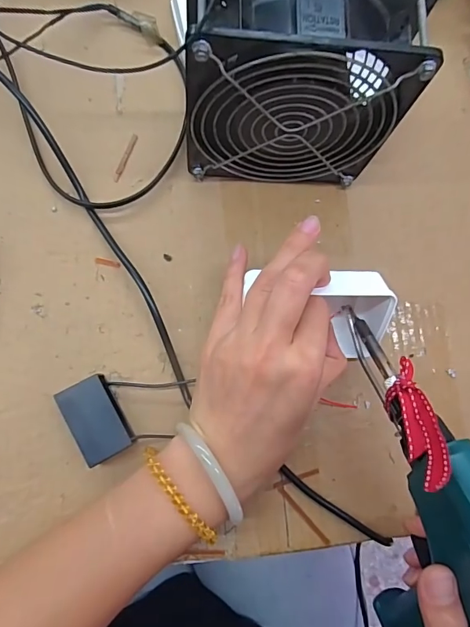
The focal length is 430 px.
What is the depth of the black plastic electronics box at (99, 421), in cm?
25.9
